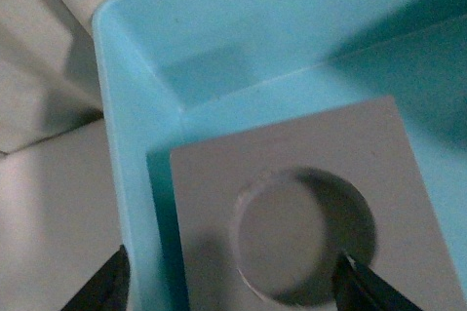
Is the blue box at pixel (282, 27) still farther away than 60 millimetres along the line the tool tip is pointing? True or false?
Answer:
true
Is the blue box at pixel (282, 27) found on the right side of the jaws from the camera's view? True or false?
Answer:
true
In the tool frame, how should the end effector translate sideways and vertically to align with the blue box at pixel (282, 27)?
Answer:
right: 44 millimetres; up: 31 millimetres
